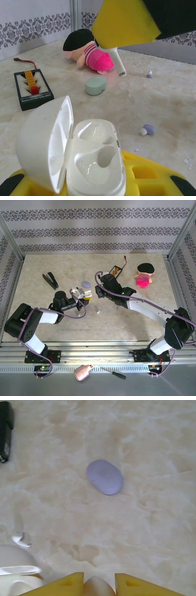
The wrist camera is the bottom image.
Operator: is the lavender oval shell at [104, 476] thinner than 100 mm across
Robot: yes
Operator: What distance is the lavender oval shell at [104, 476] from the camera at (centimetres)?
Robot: approximately 29.7 cm
